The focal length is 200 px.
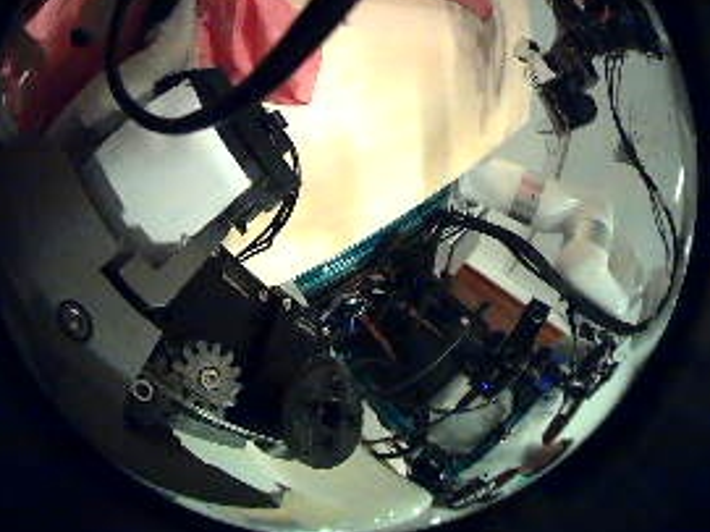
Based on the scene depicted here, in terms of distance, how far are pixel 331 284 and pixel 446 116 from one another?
0.943 feet

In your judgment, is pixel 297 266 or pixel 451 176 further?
pixel 451 176

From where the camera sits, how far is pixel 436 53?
10.4 centimetres

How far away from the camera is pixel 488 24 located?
10.1 cm

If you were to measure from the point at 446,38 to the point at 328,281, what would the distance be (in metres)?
0.353

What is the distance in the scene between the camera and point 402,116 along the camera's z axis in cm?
13.5

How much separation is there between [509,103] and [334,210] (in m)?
0.432

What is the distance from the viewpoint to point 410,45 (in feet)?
0.292

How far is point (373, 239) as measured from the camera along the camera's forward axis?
0.310 m

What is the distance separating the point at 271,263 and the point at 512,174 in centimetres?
38.2

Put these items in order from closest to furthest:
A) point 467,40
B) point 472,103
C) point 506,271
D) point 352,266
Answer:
point 467,40 → point 472,103 → point 352,266 → point 506,271

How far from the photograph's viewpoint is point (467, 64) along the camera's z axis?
132mm

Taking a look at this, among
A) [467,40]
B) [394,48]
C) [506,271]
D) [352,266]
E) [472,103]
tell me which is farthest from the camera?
[506,271]

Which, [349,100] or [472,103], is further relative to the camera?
[472,103]

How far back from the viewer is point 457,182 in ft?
1.090

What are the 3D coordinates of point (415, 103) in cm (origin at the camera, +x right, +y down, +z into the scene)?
(6.0, -13.7, 13.2)

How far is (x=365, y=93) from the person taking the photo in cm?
10.3

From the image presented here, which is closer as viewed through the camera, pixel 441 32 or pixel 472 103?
pixel 441 32

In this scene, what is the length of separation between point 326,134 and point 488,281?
66.41 inches

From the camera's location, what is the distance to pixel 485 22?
96 mm

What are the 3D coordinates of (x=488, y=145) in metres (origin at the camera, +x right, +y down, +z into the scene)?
(0.250, -0.185, 0.272)

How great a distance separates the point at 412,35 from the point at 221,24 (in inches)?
5.91

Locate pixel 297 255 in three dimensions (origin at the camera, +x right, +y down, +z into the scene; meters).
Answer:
(-0.050, -0.007, 0.176)
